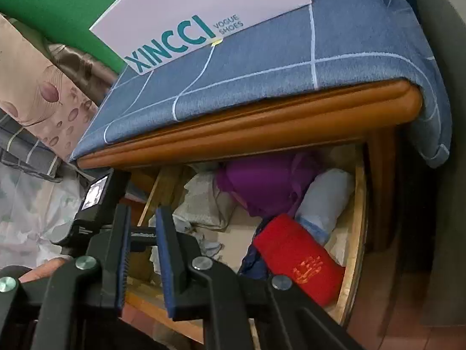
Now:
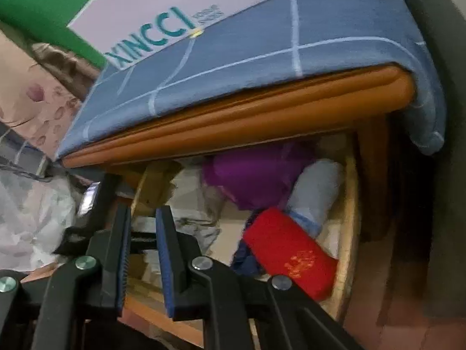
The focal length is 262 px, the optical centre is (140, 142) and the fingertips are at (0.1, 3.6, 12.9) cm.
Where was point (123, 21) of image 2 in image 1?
[145, 28]
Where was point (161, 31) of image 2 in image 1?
[182, 38]
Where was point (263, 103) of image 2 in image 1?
[279, 113]
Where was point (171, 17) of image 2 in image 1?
[192, 25]
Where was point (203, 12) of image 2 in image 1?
[223, 21]
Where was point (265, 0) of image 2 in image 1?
[284, 12]
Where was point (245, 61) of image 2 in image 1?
[265, 72]
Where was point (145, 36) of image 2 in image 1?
[166, 43]
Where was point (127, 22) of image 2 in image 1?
[148, 29]
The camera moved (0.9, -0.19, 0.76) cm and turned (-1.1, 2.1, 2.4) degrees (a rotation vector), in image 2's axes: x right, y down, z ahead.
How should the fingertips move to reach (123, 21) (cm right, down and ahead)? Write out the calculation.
Match in image 1: (145, 28)
Lens distortion: too large to triangulate
Depth by eye ≈ 31.0 cm
Right of the camera ≈ -2.1 cm
Down from the camera ≈ -15.4 cm
Offset = (right, down, depth) - fingertips = (-2.1, -15.4, 31.0) - (0.1, 3.6, 12.9) = (-2.2, -19.0, 18.1) cm
If I closed now, would that point be between the fingertips? no
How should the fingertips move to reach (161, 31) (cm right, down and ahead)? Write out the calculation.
Match in image 1: (182, 38)
Lens distortion: small
Corrected for the turn = (182, 38) rotated by (1.1, -2.1, -2.4) degrees = (168, 31)
Disparity in x = 168 - 161 = 7 px, too small to triangulate
Depth by eye ≈ 30.1 cm
Right of the camera ≈ 2.5 cm
Down from the camera ≈ -13.7 cm
Offset = (right, down, depth) - fingertips = (2.5, -13.7, 30.1) - (0.1, 3.6, 12.9) = (2.4, -17.3, 17.2) cm
If I closed now, would that point be between the fingertips? no
